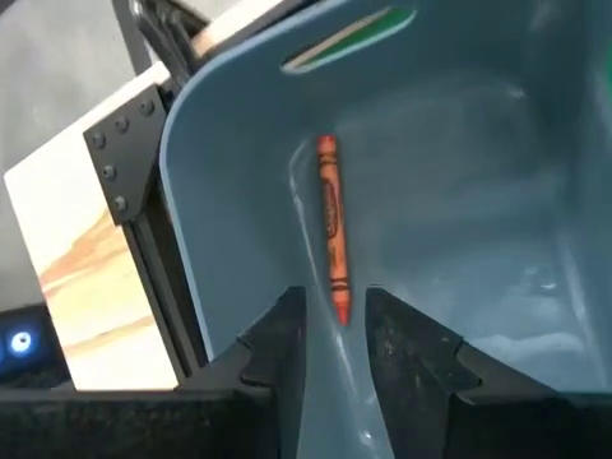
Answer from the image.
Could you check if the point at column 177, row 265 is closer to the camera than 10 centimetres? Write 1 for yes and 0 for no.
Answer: 0
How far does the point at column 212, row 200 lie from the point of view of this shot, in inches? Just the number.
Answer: 6.5
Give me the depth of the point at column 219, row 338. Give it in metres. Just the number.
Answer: 0.151
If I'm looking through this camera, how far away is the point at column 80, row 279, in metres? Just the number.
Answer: 0.283
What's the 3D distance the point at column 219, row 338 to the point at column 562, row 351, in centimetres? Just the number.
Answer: 14.3
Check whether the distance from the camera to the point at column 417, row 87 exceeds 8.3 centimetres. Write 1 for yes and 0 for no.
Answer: 1
